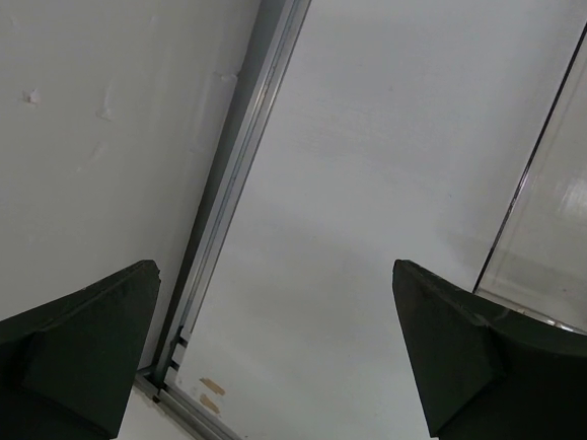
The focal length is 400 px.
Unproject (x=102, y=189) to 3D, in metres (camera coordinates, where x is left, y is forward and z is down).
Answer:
(0.173, 0.356, -0.028)

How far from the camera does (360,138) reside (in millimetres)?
335

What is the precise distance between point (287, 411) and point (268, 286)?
11.2 cm

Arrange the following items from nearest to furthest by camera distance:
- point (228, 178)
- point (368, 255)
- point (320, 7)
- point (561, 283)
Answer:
1. point (561, 283)
2. point (368, 255)
3. point (320, 7)
4. point (228, 178)

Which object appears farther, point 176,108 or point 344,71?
point 176,108

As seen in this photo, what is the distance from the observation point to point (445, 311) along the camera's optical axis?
0.101 m

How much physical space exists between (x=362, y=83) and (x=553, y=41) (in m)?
0.136

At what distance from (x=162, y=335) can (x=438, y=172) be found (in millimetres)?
359

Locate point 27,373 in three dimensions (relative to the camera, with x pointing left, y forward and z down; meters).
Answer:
(0.052, 0.076, 0.030)

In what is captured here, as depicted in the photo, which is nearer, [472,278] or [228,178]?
[472,278]

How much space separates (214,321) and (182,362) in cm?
6.3

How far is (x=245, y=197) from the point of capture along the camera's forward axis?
0.386 meters

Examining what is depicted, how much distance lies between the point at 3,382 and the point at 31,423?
13 millimetres

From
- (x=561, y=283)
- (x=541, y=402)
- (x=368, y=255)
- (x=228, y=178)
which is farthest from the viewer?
(x=228, y=178)

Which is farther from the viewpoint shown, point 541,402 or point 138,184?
point 138,184

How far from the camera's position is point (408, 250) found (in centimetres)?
31.1

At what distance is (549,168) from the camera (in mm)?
271

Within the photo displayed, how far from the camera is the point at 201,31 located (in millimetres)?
388

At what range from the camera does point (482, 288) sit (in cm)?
28.6

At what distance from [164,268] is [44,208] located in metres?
0.171

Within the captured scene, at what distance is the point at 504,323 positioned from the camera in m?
0.084

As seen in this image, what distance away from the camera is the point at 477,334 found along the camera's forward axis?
0.276 ft

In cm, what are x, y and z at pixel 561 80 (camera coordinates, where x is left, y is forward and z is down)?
(-18.2, 27.1, -9.5)
